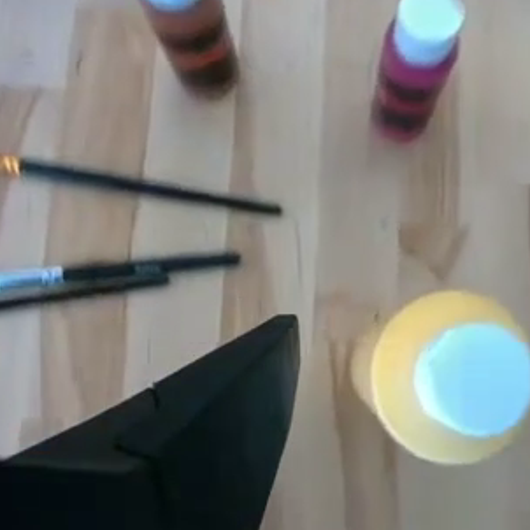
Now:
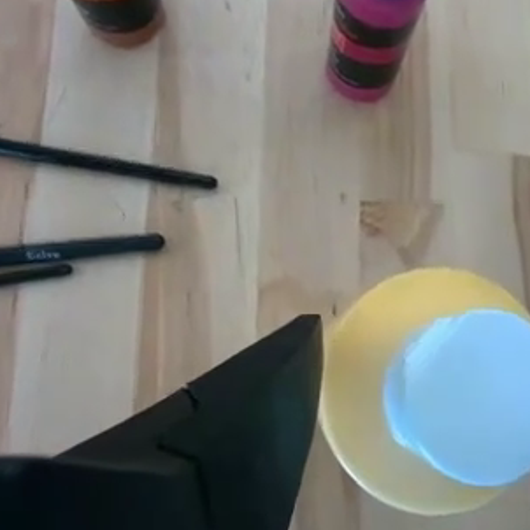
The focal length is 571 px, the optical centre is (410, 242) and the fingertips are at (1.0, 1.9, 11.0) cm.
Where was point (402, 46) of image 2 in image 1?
[434, 100]
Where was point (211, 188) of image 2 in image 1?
[277, 215]
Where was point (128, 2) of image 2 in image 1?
[214, 67]
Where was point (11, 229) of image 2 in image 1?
[122, 247]
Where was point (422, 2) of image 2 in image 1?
[450, 68]
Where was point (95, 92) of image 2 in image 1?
[186, 136]
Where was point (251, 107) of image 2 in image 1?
[310, 148]
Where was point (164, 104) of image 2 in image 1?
[239, 146]
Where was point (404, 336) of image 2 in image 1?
[428, 339]
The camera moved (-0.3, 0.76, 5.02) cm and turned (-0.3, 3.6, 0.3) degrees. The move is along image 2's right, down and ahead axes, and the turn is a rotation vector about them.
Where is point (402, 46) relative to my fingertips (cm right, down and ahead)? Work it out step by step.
Same point in image 1: (434, 100)
Lens distortion: small
Without the rotation = (434, 100) rotated by (0.3, -3.6, -0.3) degrees = (397, 97)
Parallax in y = 97 - 46 = 51 px
Pixels from centre = 97 - 242 = -145 px
Depth = (focal length * move down - pixels from centre * move ahead) / parallax = (571 * 0.76 - (-145) * 5.02) / 51 = (433.96 - (-727.9)) / 51 = 1161.86 / 51 = 22.8 cm
Right of the camera = (x - centre x) * depth / focal length = (402 - 410) * 22.8 / 571 = -0.3 cm
Down from the camera = (y - centre y) * depth / focal length = (46 - 242) * 22.8 / 571 = -7.8 cm
Offset = (right, down, depth) - fingertips = (-0.3, -7.8, 22.8) - (1.0, 1.9, 11.0) = (-1.3, -9.7, 11.8) cm
Between the fingers? no
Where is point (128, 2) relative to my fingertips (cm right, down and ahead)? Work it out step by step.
Same point in image 1: (214, 67)
Lens distortion: small
Without the rotation = (214, 67) rotated by (0.3, -3.6, -0.3) degrees = (172, 61)
Parallax in y = 61 - 2 = 59 px
Pixels from centre = 61 - 242 = -181 px
Depth = (focal length * move down - pixels from centre * move ahead) / parallax = (571 * 0.76 - (-181) * 5.02) / 59 = (433.96 - (-908.62)) / 59 = 1342.58 / 59 = 22.8 cm
Right of the camera = (x - centre x) * depth / focal length = (128 - 410) * 22.8 / 571 = -11.3 cm
Down from the camera = (y - centre y) * depth / focal length = (2 - 242) * 22.8 / 571 = -9.6 cm
Offset = (right, down, depth) - fingertips = (-11.3, -9.6, 22.8) - (1.0, 1.9, 11.0) = (-12.3, -11.5, 11.8) cm
Between the fingers? no
